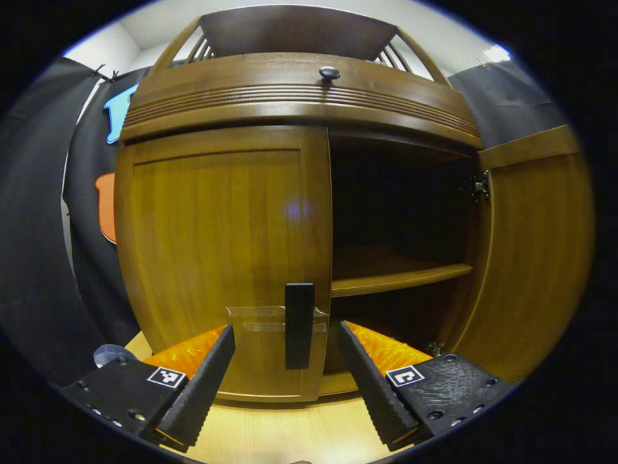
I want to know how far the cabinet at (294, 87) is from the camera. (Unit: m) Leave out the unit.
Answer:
0.187
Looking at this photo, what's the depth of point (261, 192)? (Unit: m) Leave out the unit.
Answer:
0.207
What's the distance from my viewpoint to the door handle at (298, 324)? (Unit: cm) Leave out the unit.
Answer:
20.3
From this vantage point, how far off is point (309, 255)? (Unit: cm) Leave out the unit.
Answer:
23.1
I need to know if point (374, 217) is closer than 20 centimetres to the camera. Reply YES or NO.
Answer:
NO
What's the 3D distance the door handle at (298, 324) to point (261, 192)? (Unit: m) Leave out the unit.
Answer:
0.162
